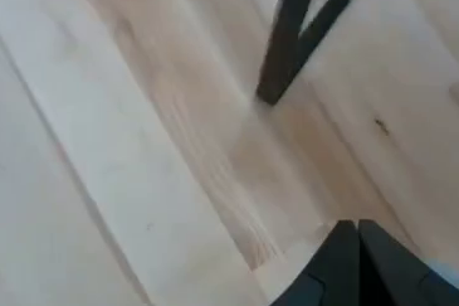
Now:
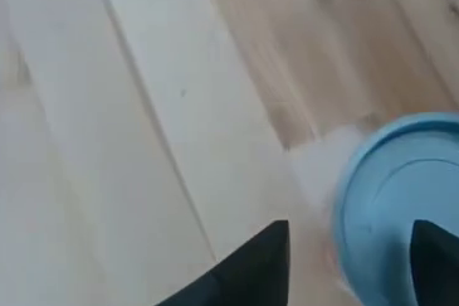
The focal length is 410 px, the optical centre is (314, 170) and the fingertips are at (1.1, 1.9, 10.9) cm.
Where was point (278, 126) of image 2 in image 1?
[244, 250]
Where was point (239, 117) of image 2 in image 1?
[205, 245]
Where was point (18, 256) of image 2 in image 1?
out of view
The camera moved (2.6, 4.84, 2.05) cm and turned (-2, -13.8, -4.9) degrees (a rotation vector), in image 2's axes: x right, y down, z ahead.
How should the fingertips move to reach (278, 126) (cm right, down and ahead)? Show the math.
Same point in image 1: (244, 250)
Lens distortion: small
Corrected for the turn = (244, 250) rotated by (2, 13.8, 4.9) degrees = (338, 232)
Parallax in y = 232 − 126 = 106 px
Pixels from centre = 232 − 170 = 62 px
Depth = (focal length × move down − pixels from centre × move ahead) ÷ parallax = (410 × 4.84 − 62 × 2.05) ÷ 106 = (1984.4 − 127.1) ÷ 106 = 1857.3 ÷ 106 = 17.5 cm
Right of the camera = (x − centre x) × depth ÷ focal length = (278 − 314) × 17.5 ÷ 410 = -1.5 cm
Down from the camera = (y − centre y) × depth ÷ focal length = (126 − 170) × 17.5 ÷ 410 = -1.9 cm
From the fingertips = (right, down, depth) − fingertips = (-1.5, -1.9, 17.5) − (1.1, 1.9, 10.9) = (-2.6, -3.8, 6.6) cm
Between the fingers? no
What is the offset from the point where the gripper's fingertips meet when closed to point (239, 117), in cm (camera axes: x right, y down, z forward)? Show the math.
Same point in image 1: (205, 245)
Lens distortion: small
Corrected for the turn = (205, 245) rotated by (2, 13.8, 4.9) degrees = (301, 223)
Parallax in y = 223 − 117 = 106 px
Pixels from centre = 223 − 170 = 53 px
Depth = (focal length × move down − pixels from centre × move ahead) ÷ parallax = (410 × 4.84 − 53 × 2.05) ÷ 106 = (1984.4 − 108.65) ÷ 106 = 1875.75 ÷ 106 = 17.7 cm
Right of the camera = (x − centre x) × depth ÷ focal length = (239 − 314) × 17.7 ÷ 410 = -3.2 cm
Down from the camera = (y − centre y) × depth ÷ focal length = (117 − 170) × 17.7 ÷ 410 = -2.3 cm
From the fingertips = (right, down, depth) − fingertips = (-3.2, -2.3, 17.7) − (1.1, 1.9, 10.9) = (-4.3, -4.2, 6.8) cm
Between the fingers? no
